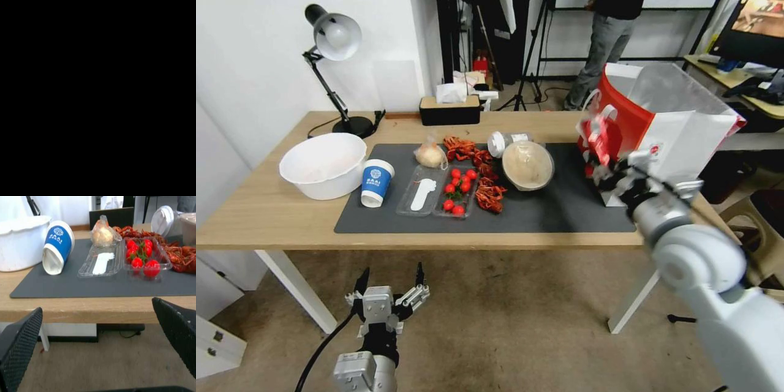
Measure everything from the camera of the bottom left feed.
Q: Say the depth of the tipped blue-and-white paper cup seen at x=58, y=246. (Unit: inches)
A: Roughly 13.5 inches
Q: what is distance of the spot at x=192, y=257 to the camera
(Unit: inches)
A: Roughly 12.2 inches
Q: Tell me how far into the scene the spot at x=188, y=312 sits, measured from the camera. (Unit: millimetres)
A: Roughly 94 millimetres
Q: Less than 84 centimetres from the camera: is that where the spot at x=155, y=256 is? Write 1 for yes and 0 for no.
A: 1
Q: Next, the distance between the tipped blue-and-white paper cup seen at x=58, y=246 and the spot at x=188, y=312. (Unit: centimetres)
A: Roughly 31.6 centimetres
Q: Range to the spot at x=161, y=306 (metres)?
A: Roughly 0.112 metres
